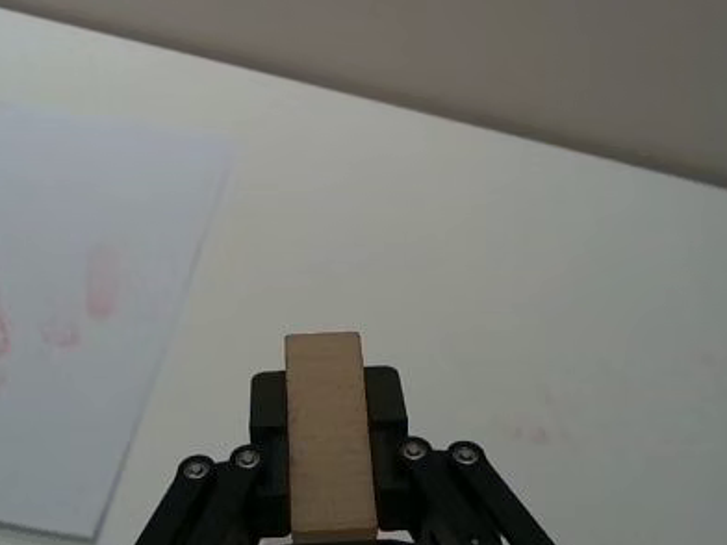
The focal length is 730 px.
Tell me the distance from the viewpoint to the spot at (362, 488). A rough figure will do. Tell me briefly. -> It's about 146 millimetres away.
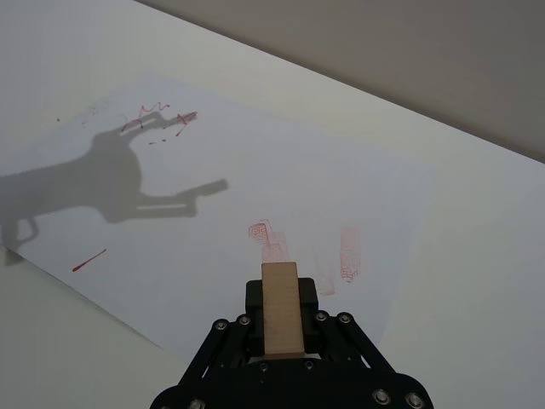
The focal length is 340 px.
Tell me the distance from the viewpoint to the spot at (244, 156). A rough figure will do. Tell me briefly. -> It's about 261 millimetres away.
